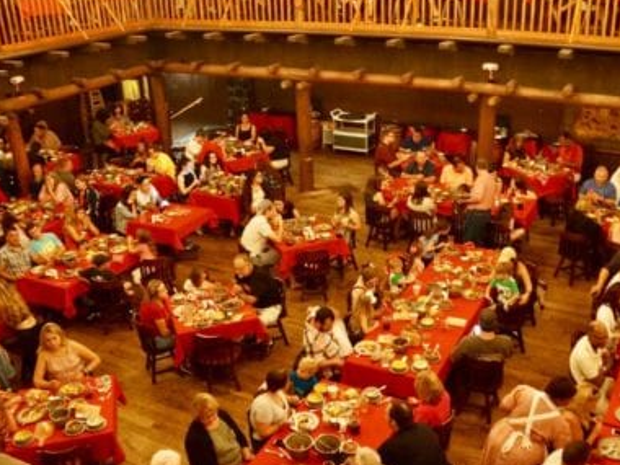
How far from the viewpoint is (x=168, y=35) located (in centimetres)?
1613

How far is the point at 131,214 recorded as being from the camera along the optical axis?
12.1m

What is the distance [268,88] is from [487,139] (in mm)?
8569

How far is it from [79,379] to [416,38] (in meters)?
8.84

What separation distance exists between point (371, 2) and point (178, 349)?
26.2 feet

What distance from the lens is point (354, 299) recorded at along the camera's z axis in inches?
338

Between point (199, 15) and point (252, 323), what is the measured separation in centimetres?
889

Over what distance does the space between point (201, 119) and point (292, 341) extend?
44.9ft

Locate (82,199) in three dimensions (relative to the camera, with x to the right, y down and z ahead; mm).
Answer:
(-4044, -575, 13155)

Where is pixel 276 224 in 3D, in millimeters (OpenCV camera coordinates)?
(-498, -120, 10958)

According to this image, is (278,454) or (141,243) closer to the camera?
(278,454)

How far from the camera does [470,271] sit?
31.1 feet

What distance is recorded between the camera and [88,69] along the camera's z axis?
50.9 feet

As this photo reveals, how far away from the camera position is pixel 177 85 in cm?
2239

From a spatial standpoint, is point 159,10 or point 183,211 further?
point 159,10

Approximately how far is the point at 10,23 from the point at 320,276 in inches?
290

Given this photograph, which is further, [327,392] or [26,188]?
[26,188]

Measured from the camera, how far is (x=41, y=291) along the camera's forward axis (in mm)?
10173

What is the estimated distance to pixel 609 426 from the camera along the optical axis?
250 inches

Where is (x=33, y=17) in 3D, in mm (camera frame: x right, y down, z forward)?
(-5035, -3928, 13632)

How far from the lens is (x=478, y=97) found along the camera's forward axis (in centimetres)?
1397

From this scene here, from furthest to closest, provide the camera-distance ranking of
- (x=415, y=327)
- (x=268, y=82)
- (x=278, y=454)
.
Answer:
(x=268, y=82) > (x=415, y=327) > (x=278, y=454)

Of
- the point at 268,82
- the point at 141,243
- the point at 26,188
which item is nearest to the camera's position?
the point at 141,243
